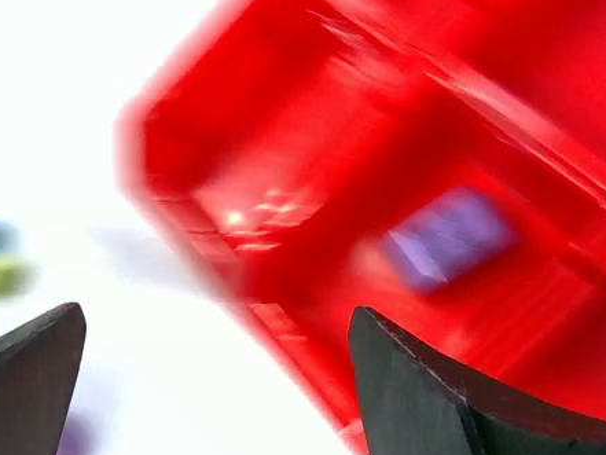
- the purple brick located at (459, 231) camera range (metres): 0.287
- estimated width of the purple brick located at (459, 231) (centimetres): 4.0
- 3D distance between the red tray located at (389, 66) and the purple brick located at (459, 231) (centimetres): 9.9
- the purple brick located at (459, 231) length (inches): 2.4
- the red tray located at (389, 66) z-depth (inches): 11.8
